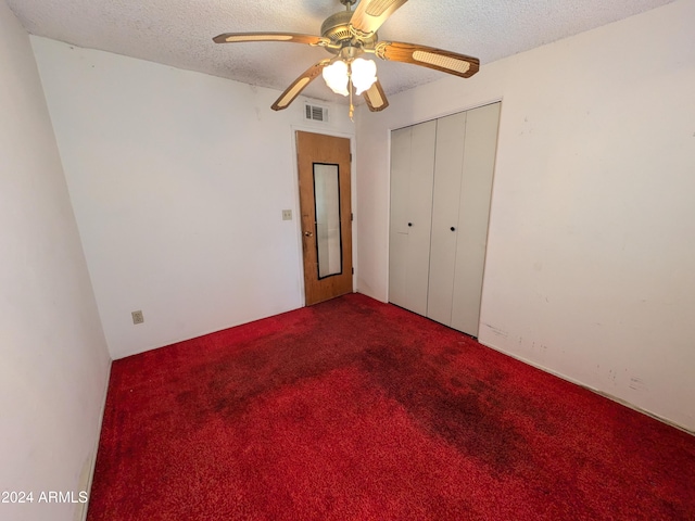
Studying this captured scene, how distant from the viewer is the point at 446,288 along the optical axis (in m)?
2.74

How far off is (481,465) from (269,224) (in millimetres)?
2545

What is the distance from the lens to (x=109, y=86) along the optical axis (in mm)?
1970

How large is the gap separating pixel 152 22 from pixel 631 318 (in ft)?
11.1

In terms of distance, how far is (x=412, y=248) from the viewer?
9.85ft

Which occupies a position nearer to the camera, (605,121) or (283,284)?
(605,121)

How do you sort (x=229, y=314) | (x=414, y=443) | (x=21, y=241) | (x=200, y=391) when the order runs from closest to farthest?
(x=21, y=241) → (x=414, y=443) → (x=200, y=391) → (x=229, y=314)

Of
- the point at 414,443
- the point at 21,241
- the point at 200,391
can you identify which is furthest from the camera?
the point at 200,391

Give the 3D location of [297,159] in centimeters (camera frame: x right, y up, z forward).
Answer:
(-54, 109, 292)

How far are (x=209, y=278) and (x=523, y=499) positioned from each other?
2675mm

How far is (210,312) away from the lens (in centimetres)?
267

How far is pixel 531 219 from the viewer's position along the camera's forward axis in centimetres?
203

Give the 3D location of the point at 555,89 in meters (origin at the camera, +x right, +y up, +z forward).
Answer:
(1.37, 1.13, 1.80)

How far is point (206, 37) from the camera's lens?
1.76 meters

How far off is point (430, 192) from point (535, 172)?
907 millimetres

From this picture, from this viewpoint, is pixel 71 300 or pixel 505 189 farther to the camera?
pixel 505 189

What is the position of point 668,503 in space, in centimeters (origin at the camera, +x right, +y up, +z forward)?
(141, -106, 120)

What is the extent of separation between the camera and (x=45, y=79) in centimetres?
178

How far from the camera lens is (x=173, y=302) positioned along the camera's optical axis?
8.04 ft

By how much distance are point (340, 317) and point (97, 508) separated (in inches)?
84.7

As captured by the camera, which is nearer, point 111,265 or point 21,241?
point 21,241

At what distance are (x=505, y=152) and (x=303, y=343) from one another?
231cm

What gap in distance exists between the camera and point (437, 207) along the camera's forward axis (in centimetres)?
267
